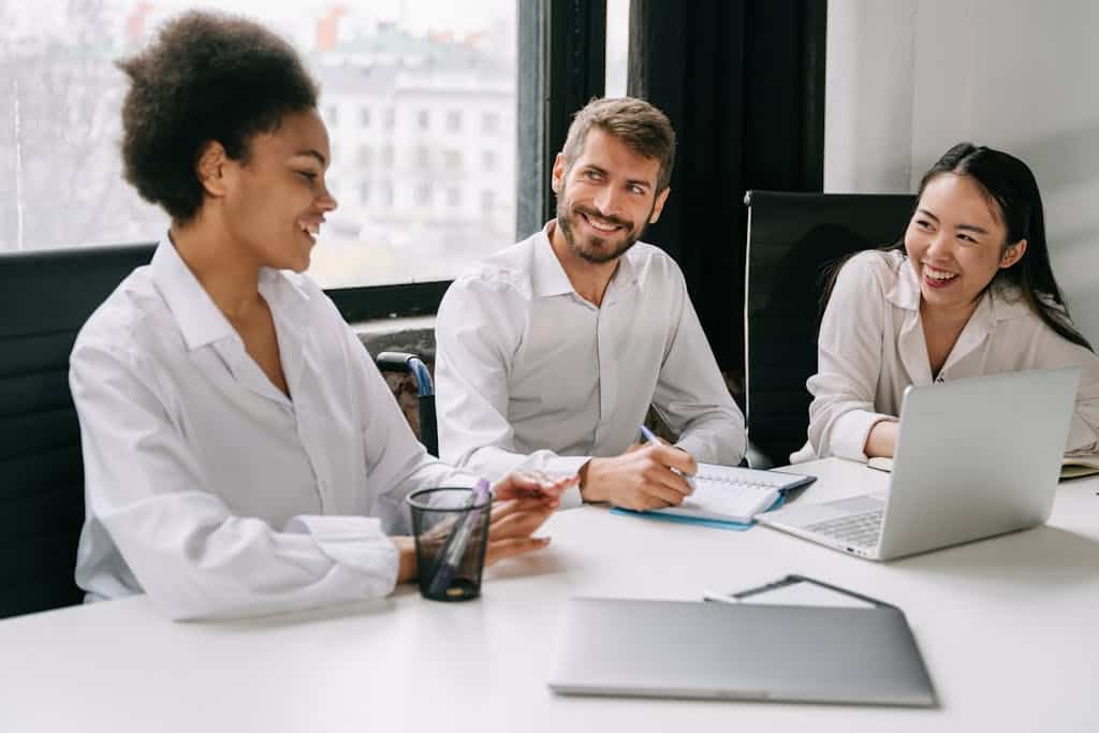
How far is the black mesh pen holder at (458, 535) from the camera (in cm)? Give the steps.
Endpoints: (488, 483), (440, 601)
True size ≈ 13.6 cm
Size in the image = √((488 - 440)² + (601 - 483)²) = 127 px
Focal length ≈ 1190 px
Depth = focal length × true size / size in the image = 1190 × 13.6 / 127 = 127.4 cm
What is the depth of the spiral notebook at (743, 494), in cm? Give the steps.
Endpoints: (652, 513), (815, 479)
True size ≈ 23.3 cm
Size in the image = √((815 - 652)² + (513 - 479)²) = 167 px
Depth = focal length × true size / size in the image = 1190 × 23.3 / 167 = 166.0 cm
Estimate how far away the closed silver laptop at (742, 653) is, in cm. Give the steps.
Endpoints: (561, 649), (924, 661)
True size ≈ 34.0 cm
Size in the image = √((924 - 561)² + (661 - 649)²) = 363 px
Depth = focal length × true size / size in the image = 1190 × 34.0 / 363 = 111.5 cm
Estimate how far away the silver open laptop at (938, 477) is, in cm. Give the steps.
Endpoints: (758, 518), (1065, 449)
True size ≈ 38.6 cm
Size in the image = √((1065 - 758)² + (518 - 449)²) = 315 px
Depth = focal length × true size / size in the image = 1190 × 38.6 / 315 = 145.8 cm
